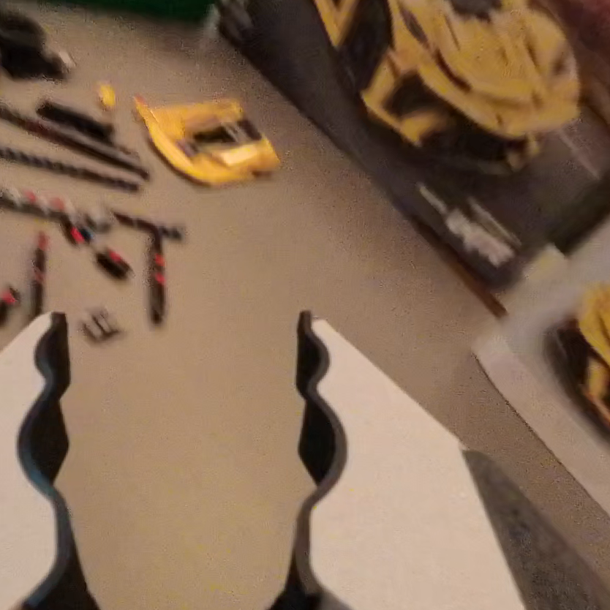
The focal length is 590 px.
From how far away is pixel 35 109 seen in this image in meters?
0.401

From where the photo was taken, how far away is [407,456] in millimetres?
93

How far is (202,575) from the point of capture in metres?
0.235

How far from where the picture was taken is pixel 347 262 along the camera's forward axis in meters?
0.459

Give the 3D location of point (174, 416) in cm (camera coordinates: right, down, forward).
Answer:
(-6.7, 5.6, 28.5)

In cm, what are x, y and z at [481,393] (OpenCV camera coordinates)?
(11.4, 6.3, 42.4)

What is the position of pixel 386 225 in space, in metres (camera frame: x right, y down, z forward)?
(0.061, -0.062, 0.525)

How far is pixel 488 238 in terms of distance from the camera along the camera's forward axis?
1.713 feet

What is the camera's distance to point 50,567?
6.5 centimetres

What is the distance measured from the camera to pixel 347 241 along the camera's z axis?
479mm

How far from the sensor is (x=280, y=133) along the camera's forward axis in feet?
1.816

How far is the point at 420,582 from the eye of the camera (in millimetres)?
72
